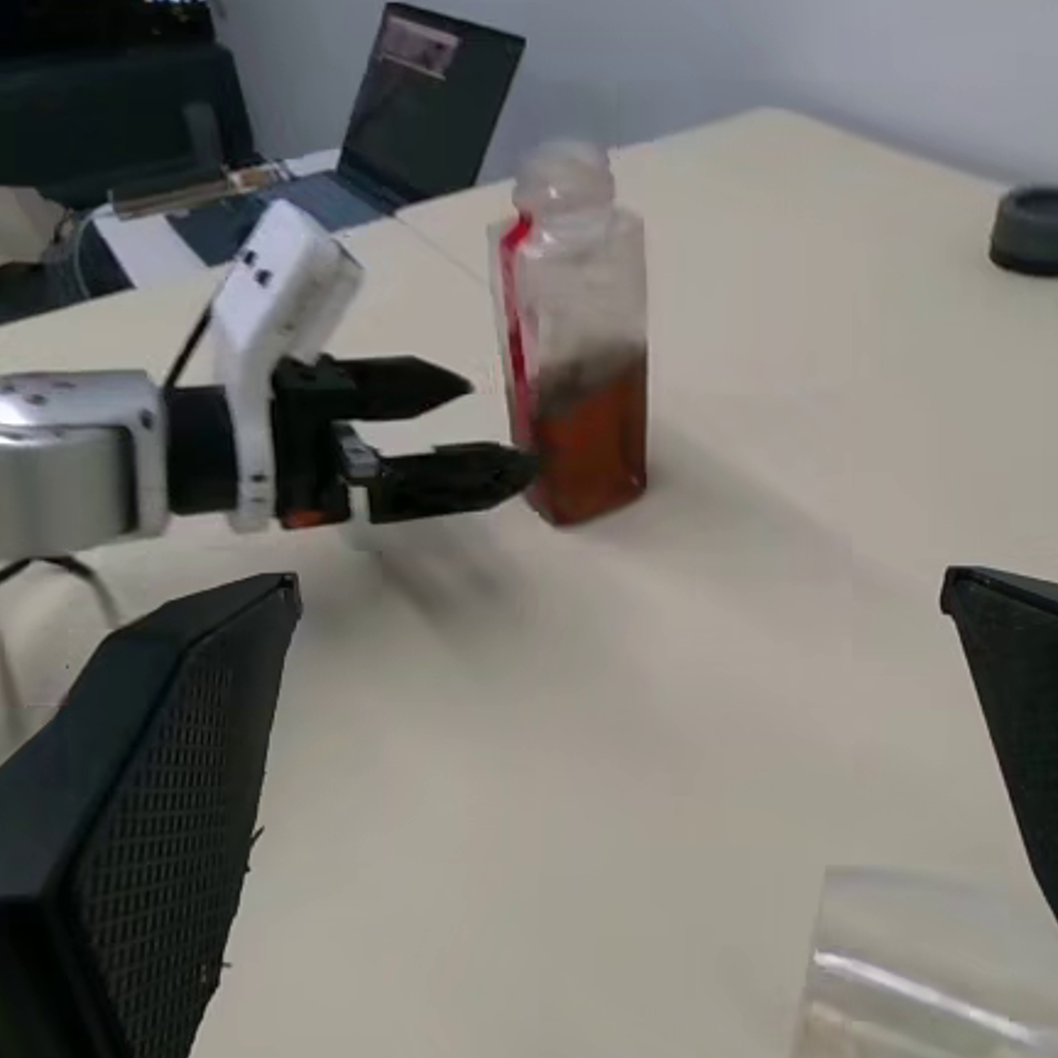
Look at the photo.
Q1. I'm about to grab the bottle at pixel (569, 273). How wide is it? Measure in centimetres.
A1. 5.8 centimetres

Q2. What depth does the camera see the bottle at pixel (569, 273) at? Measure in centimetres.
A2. 35.3 centimetres

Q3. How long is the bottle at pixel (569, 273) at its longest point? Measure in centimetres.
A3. 15.6 centimetres

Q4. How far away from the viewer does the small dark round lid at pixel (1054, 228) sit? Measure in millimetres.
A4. 551 millimetres

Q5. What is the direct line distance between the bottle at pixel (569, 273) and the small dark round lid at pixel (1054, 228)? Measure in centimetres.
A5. 36.0 centimetres

